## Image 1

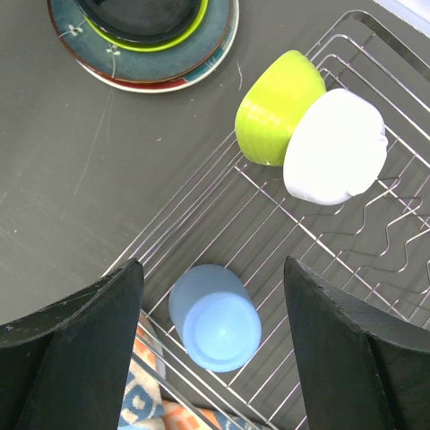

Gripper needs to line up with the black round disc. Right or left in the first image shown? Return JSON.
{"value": "left"}
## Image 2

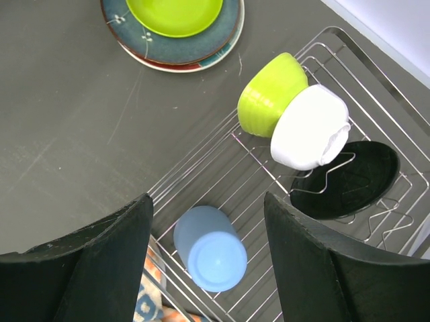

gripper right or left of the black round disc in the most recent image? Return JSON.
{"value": "left"}
